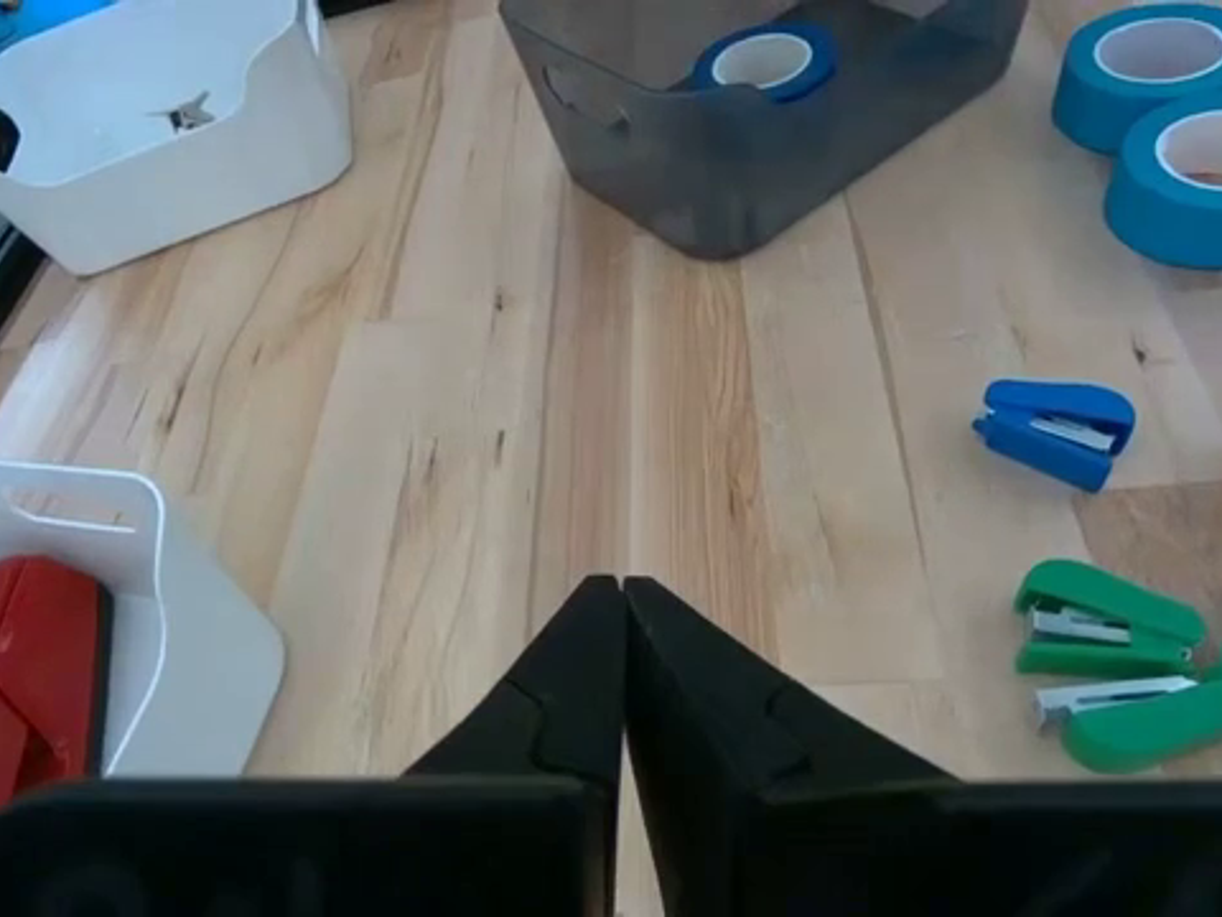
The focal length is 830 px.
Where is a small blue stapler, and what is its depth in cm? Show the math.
Location: (1055, 424)
Opposite edges: (1035, 466), (1071, 382)
Apparent size = √((1071 - 1035)² + (466 - 382)²) = 91 px
Real size ≈ 2.7 cm
Distance from the camera = focal length × real size / apparent size = 830 × 2.7 / 91 = 24.6 cm
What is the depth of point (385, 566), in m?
0.29
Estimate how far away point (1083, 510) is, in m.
0.24
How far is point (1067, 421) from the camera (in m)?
0.24
